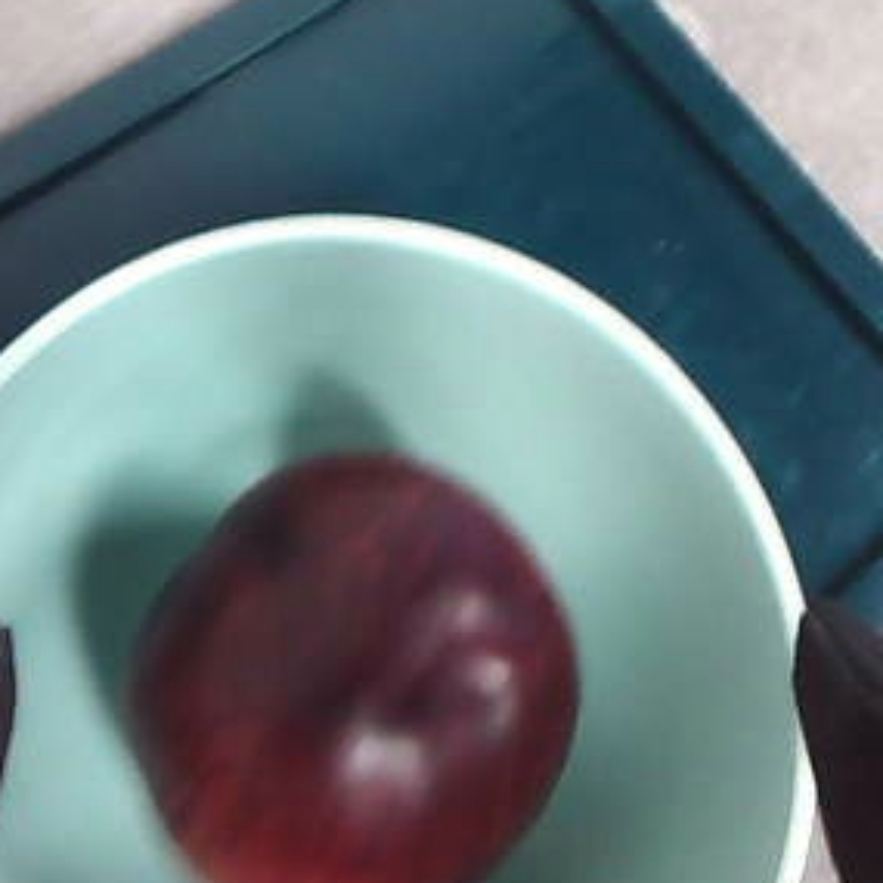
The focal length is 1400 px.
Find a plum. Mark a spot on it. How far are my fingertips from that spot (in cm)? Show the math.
Where the fingertips would meet: pixel (422, 649), depth ≈ 12.3 cm
Plum: pixel (354, 695), depth ≈ 17.4 cm
Forward = object depth - fingertip depth = 17.4 - 12.3 = 5.1 cm
Right of the fingertips ≈ -0.8 cm
Down from the fingertips ≈ 1.8 cm
Total distance = √(forward² + right² + down²) = √(5.1² + (-0.8)² + 1.8²) = 5.5 cm
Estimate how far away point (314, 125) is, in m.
0.264
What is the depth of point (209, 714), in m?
0.180
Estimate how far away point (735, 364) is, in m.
0.268
